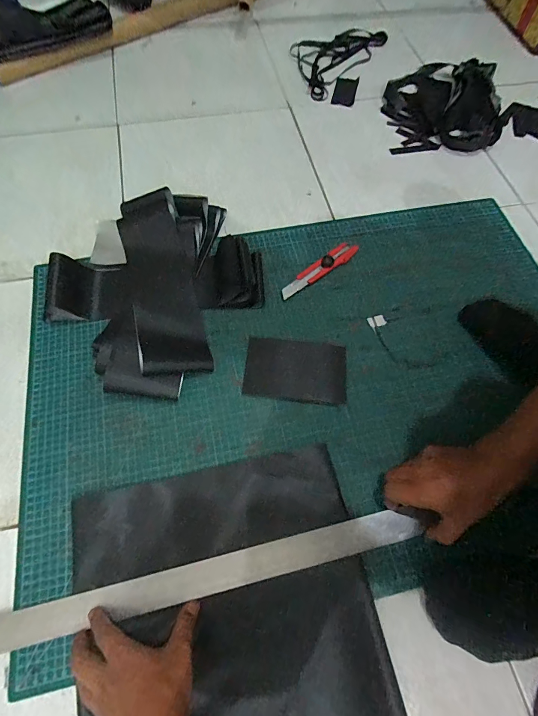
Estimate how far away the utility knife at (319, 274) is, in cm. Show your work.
Edges: (281, 294), (357, 245)
Real size across the view ~ 16.0 cm
Apparent size = sqrt((357 - 281)**2 + (294 - 245)**2) = 90 px
Focal length ~ 340 px
Depth = focal length * real size / apparent size = 340 * 16.0 / 90 = 60.4 cm
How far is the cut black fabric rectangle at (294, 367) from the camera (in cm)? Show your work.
Edges: (245, 366), (346, 376)
Real size across the view ~ 16.0 cm
Apparent size = sqrt((346 - 245)**2 + (376 - 366)**2) = 101 px
Depth = focal length * real size / apparent size = 340 * 16.0 / 101 = 53.9 cm
